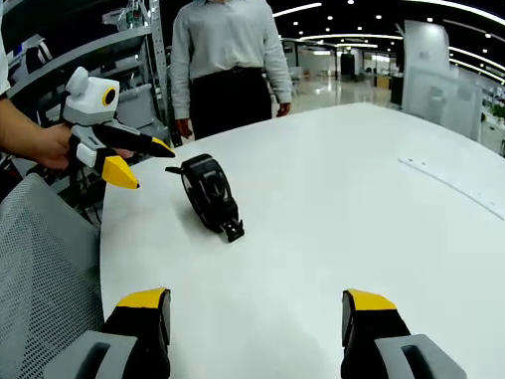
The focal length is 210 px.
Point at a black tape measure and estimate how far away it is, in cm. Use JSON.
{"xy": [205, 180], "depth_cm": 25.6}
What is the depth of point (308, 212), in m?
0.285
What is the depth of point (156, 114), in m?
1.218
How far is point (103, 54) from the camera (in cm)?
74.9
